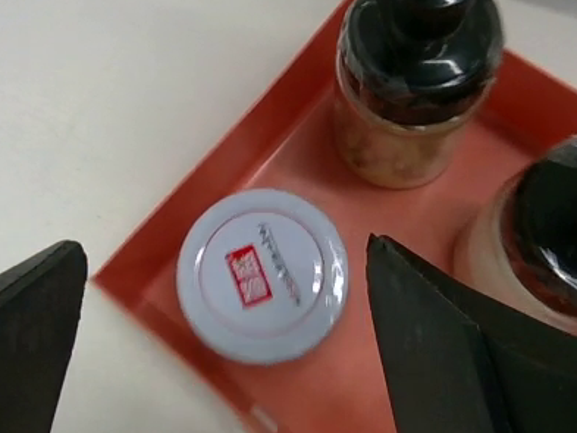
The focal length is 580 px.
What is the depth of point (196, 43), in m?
0.349
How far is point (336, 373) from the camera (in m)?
0.278
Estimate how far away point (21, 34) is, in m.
0.372
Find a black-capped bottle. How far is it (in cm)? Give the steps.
Location: (420, 47)
Edges: (343, 25), (481, 100)
Size in pixels = √((481 - 343)² + (100 - 25)²) = 157 px
Real size ≈ 5.7 cm
Distance = focal length · real size / size in pixels = 580 · 5.7 / 157 = 21.1 cm
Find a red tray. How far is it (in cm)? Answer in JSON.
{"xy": [319, 407], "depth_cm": 27.5}
